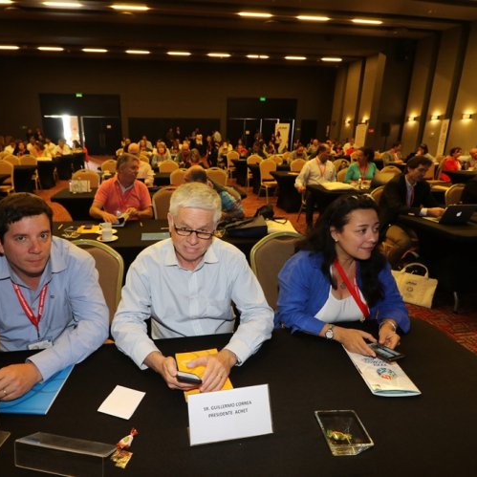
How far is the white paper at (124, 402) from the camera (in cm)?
103.1
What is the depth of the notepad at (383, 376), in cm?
113.1
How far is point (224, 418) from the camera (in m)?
0.925
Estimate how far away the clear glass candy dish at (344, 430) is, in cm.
93.3
